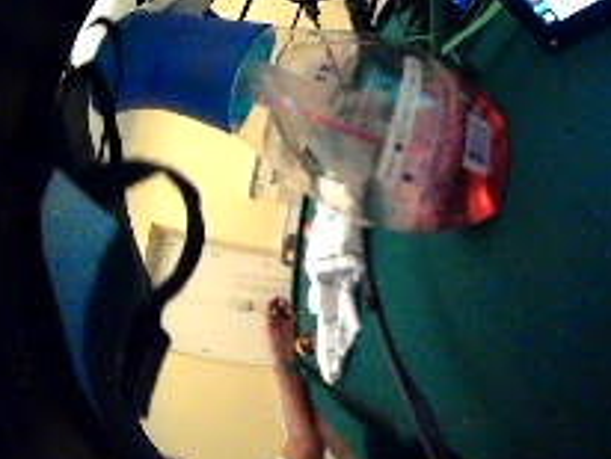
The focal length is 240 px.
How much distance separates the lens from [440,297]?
15.7cm

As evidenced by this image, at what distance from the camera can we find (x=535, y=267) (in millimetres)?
82

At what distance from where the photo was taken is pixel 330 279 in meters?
0.336

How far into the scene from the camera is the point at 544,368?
66 millimetres

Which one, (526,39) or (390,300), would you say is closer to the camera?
(526,39)

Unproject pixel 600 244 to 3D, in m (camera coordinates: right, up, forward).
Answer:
(0.117, -0.014, 0.046)

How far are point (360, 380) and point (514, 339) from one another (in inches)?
9.63

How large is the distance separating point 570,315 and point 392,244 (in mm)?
191

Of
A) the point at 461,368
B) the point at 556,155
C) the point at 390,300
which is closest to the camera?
the point at 556,155

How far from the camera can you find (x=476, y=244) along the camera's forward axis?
12.9 centimetres

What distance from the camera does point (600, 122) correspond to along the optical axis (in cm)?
4.2

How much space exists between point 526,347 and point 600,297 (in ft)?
0.162

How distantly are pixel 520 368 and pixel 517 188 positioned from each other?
0.355ft

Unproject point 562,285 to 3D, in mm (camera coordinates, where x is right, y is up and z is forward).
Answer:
(110, -34, 65)

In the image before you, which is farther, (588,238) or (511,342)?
(511,342)

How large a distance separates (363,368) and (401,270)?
0.154 metres

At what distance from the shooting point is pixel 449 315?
0.145 m

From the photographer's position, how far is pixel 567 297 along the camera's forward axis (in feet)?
0.200

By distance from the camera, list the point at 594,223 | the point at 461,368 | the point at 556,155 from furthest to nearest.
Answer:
the point at 461,368 > the point at 556,155 > the point at 594,223

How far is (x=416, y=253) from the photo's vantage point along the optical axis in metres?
0.199

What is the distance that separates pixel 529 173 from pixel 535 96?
5.5 centimetres

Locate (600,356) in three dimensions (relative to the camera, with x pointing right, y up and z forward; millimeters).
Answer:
(107, -67, 38)

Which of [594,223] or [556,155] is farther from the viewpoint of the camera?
[556,155]
